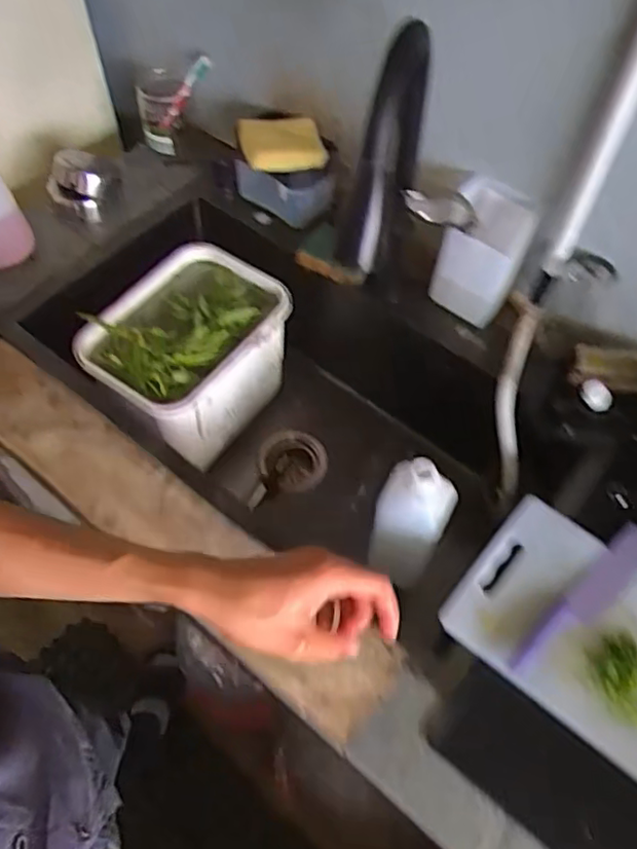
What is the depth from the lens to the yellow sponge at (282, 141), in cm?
94.8
